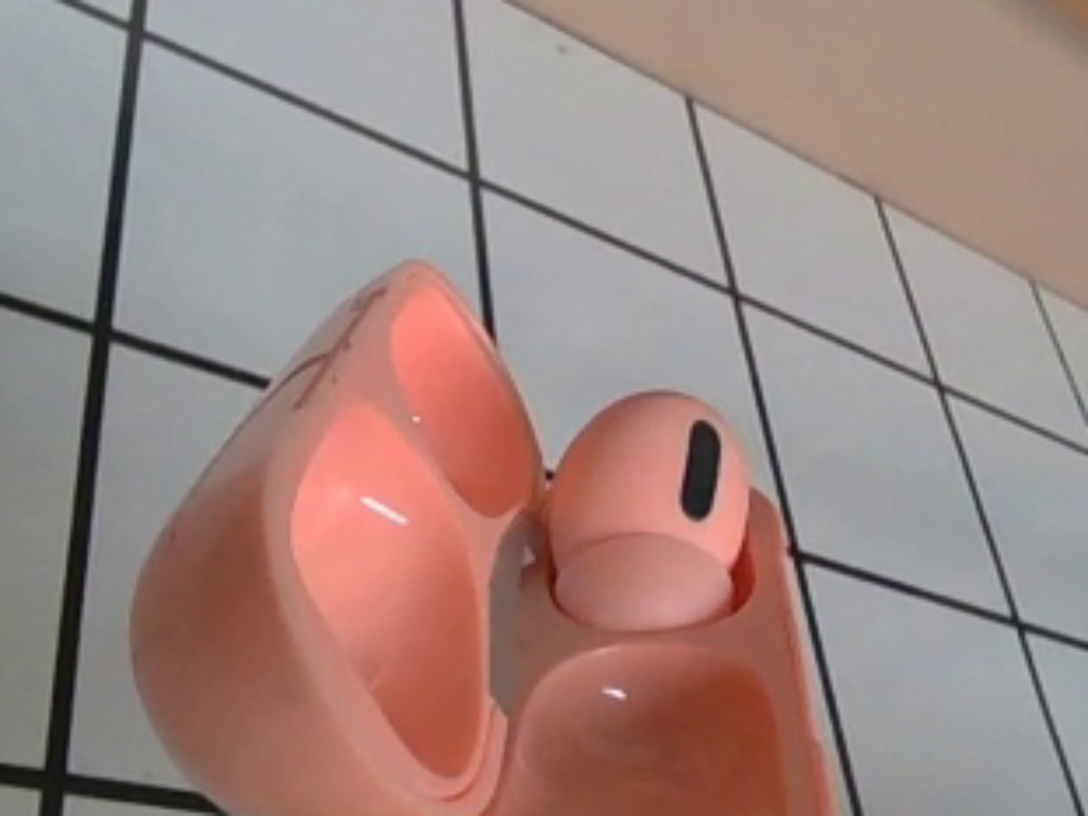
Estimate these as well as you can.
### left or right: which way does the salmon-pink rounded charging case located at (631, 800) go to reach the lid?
left

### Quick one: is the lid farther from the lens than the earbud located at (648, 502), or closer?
closer

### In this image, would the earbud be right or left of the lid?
right

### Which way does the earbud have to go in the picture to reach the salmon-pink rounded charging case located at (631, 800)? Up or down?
down

